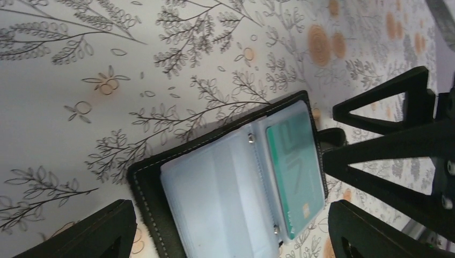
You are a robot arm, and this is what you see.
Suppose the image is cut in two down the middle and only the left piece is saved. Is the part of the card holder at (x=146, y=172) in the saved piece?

yes

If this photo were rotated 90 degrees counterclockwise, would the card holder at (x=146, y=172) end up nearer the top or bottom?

bottom

